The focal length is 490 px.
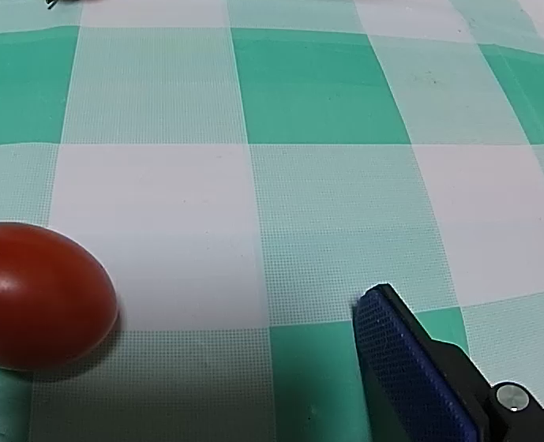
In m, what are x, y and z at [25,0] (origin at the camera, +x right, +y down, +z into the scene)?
(-0.097, -0.089, 0.163)

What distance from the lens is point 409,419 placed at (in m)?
0.09

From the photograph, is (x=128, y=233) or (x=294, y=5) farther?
(x=294, y=5)

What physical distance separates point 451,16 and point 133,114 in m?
0.16

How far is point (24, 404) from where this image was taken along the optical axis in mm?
98

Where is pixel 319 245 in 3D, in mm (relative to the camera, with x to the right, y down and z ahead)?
(13, 7, 134)

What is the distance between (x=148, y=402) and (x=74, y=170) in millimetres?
68

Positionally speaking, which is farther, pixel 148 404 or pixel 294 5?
pixel 294 5

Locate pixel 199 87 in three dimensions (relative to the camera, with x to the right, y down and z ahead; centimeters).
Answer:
(-2.3, -4.4, 15.4)

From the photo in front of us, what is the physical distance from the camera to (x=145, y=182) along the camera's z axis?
5.24 inches

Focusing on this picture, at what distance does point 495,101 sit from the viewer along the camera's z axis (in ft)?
0.59

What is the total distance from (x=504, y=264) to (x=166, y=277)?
0.340 ft

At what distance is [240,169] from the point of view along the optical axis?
0.14 m

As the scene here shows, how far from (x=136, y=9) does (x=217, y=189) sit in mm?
87

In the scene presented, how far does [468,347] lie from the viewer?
12.7 cm

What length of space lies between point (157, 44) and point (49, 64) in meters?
0.04

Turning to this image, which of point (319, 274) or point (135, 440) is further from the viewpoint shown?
point (319, 274)

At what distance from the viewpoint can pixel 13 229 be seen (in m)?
0.09

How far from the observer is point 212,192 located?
5.35 inches

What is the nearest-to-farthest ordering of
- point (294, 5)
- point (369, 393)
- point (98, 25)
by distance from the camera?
point (369, 393) < point (98, 25) < point (294, 5)

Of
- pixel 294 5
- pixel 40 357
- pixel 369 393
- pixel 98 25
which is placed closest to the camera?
pixel 40 357

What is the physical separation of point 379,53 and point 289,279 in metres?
0.10

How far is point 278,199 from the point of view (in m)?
0.14
